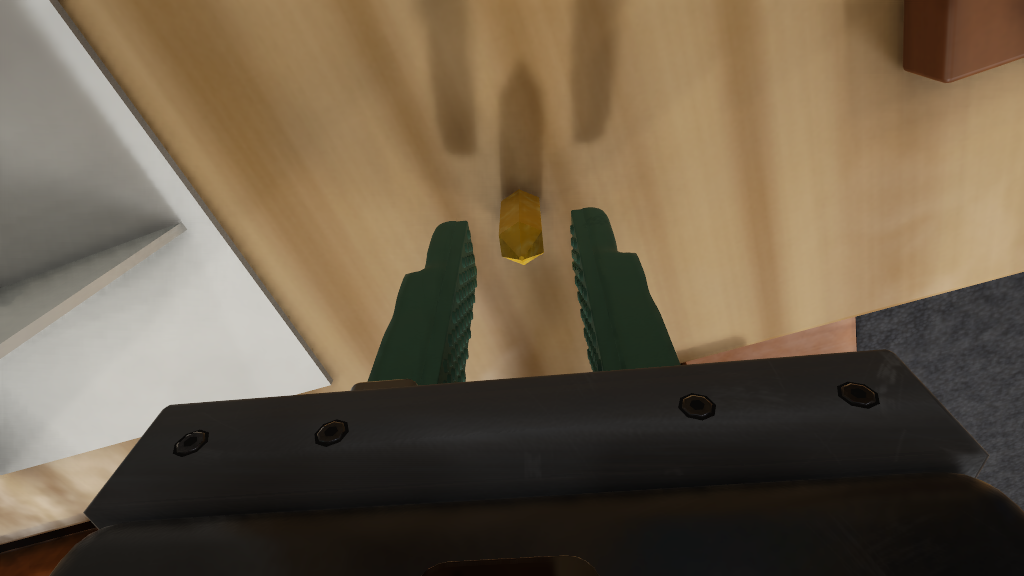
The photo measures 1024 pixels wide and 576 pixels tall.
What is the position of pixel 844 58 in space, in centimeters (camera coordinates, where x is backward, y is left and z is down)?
(-15.5, -9.9, -6.8)

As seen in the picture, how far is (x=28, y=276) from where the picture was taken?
0.644ft

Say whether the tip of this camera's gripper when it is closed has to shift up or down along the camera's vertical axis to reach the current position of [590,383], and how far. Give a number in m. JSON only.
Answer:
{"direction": "down", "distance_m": 0.028}

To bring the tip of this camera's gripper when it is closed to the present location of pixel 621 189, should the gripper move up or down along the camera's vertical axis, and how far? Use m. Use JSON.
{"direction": "up", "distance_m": 0.020}

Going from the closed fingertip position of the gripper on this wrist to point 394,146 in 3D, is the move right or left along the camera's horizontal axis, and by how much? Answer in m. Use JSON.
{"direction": "left", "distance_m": 0.042}

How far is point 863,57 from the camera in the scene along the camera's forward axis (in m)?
0.15

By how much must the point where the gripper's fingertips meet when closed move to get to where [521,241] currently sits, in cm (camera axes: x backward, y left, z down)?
(0.9, 0.0, 0.0)

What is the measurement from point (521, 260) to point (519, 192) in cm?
3.3

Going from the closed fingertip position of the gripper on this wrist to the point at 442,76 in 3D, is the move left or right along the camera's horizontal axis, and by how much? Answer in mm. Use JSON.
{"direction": "left", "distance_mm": 24}

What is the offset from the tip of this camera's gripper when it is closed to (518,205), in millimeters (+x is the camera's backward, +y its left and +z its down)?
(-3, 1, -12)

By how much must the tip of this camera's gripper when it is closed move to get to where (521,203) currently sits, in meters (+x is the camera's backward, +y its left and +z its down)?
(-0.005, 0.000, -0.013)

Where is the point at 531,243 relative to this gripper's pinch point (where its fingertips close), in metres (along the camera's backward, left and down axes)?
(0.008, -0.003, 0.001)

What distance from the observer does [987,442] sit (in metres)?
1.49

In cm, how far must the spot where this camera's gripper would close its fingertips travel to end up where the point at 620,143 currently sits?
4.6

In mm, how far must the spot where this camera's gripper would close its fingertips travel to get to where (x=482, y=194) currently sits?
28

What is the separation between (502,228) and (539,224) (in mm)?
12

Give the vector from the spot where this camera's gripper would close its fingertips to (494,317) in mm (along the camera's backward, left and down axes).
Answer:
(-45, 10, 26)

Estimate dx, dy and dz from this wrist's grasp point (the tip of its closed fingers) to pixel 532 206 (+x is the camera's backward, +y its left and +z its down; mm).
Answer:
(-7, -4, -13)

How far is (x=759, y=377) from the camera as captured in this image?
0.07 m
